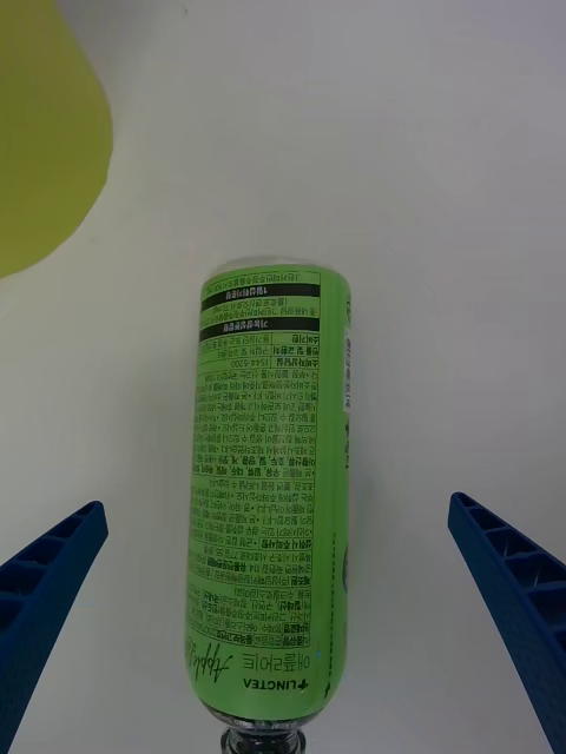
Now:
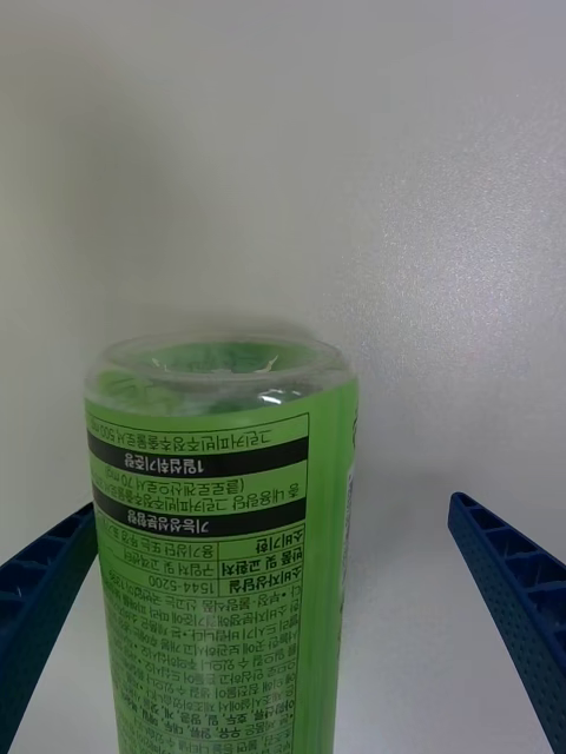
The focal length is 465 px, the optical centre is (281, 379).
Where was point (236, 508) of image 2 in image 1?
[282, 314]
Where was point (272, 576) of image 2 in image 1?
[301, 360]
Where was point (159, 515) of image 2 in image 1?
[241, 320]
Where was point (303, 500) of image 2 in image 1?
[318, 319]
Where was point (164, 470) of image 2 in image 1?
[246, 295]
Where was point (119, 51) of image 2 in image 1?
[226, 167]
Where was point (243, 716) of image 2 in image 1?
[281, 460]
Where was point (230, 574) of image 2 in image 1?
[277, 353]
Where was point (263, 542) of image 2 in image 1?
[296, 337]
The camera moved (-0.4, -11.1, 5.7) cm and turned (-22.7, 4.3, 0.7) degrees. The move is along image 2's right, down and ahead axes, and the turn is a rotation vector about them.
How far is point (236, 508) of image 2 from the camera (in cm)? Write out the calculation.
Match in image 1: (282, 314)
Lens distortion: small
With the camera's turn undone = (282, 314) rotated by (22.7, -4.3, -0.7) degrees = (242, 103)
Disparity in y = 103 - 508 = -405 px
Pixels from centre = 103 - 379 = -276 px
Depth = (focal length * move down - pixels from centre * move ahead) / disparity = (465 * (-11.1) - (-276) * 5.7) / (-405) = (-5161.5 - (-1573.2)) / (-405) = -3588.3 / (-405) = 8.9 cm
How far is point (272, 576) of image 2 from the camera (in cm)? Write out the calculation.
Match in image 1: (301, 360)
Lens distortion: small
With the camera's turn undone = (301, 360) rotated by (22.7, -4.3, -0.7) degrees = (264, 162)
Disparity in y = 162 - 576 = -414 px
Pixels from centre = 162 - 379 = -217 px
Depth = (focal length * move down - pixels from centre * move ahead) / disparity = (465 * (-11.1) - (-217) * 5.7) / (-414) = (-5161.5 - (-1236.9)) / (-414) = -3924.6 / (-414) = 9.5 cm
